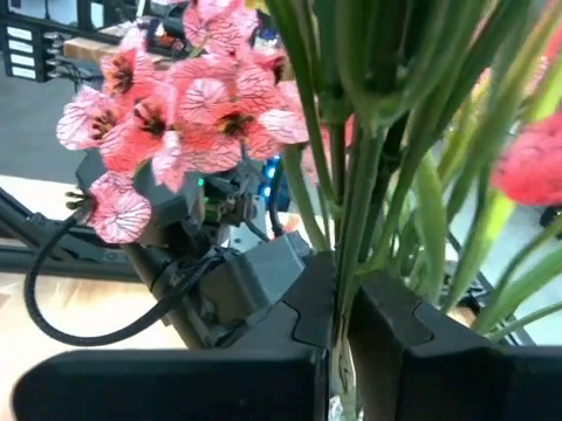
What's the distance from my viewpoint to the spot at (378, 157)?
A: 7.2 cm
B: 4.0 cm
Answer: A
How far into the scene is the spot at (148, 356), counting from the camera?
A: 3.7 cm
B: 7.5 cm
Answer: A
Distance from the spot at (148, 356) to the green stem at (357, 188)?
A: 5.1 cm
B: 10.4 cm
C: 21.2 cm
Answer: A
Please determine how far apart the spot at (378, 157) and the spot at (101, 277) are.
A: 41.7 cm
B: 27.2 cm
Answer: A
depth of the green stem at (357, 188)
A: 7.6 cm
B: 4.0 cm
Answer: A
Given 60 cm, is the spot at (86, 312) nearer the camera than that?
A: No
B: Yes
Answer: B
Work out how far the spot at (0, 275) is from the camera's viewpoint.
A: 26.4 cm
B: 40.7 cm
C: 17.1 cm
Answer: B
